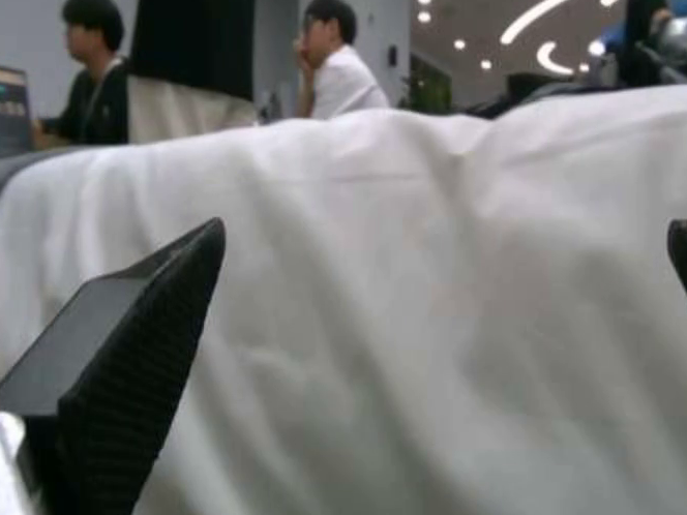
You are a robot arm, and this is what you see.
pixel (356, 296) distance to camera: 251mm
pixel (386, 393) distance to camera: 233mm
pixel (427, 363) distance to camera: 229mm
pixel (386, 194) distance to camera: 264mm
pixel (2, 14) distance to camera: 3902mm
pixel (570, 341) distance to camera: 205mm
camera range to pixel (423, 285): 241mm
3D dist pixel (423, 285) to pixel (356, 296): 34mm
